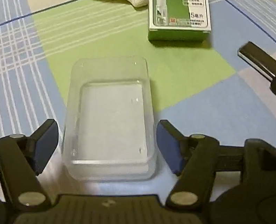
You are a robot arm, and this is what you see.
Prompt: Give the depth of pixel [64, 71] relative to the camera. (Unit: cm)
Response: 21.8 cm

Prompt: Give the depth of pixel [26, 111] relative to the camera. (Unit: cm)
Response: 19.4 cm

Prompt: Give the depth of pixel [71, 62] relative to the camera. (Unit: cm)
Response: 22.5 cm

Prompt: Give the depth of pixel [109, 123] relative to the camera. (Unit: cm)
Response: 19.0 cm

